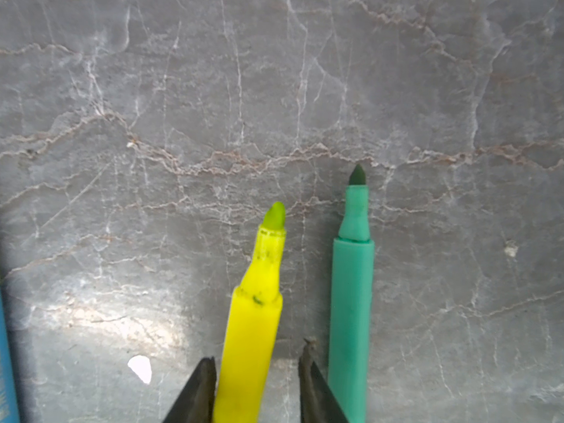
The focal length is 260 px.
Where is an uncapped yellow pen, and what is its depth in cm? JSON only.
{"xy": [253, 322], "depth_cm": 7.5}
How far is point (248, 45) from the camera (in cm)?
9.7
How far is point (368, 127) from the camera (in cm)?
10.3
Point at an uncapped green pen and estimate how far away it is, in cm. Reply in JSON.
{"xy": [352, 290], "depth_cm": 9.7}
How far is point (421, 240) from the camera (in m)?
0.109
